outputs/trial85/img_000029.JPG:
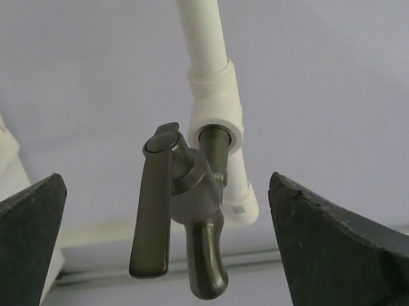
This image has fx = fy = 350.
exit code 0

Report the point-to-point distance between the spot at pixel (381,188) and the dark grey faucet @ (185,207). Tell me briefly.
About 548 mm apart.
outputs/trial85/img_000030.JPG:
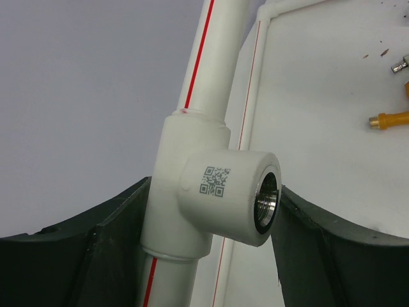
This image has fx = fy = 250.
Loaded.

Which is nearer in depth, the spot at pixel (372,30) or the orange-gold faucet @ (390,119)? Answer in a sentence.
The orange-gold faucet @ (390,119) is closer to the camera.
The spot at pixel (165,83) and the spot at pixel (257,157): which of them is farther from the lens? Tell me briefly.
the spot at pixel (165,83)
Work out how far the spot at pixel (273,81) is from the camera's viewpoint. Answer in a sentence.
I'd estimate 546 mm.
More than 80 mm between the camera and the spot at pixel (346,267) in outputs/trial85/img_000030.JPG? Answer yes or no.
No
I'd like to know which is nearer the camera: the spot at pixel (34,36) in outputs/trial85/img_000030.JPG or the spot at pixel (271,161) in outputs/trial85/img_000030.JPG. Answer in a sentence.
The spot at pixel (271,161) in outputs/trial85/img_000030.JPG sits closer.
